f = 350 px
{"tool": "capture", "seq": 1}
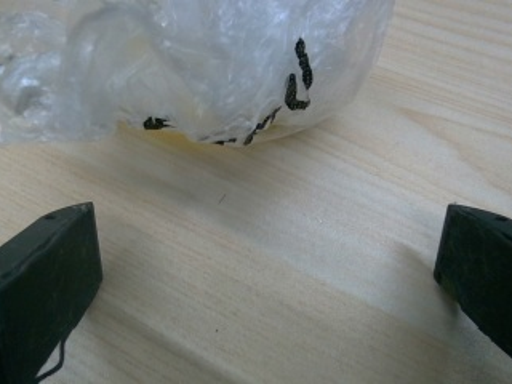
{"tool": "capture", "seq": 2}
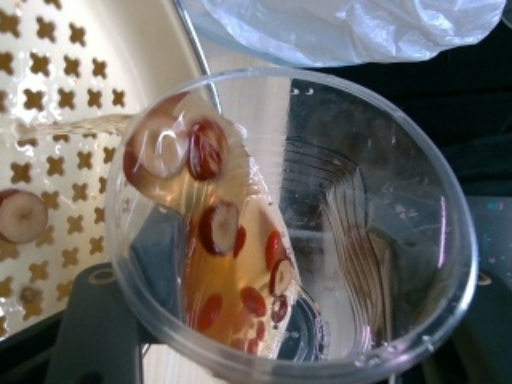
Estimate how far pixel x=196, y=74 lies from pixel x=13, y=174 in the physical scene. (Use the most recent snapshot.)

2.9 inches

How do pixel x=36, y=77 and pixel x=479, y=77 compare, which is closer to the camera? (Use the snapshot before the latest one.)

Pixel x=36, y=77

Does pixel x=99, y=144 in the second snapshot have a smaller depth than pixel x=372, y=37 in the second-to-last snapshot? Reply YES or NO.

NO

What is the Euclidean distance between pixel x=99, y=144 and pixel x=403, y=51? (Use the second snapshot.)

8.7 inches

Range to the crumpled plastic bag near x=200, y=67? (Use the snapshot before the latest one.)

2.9 inches

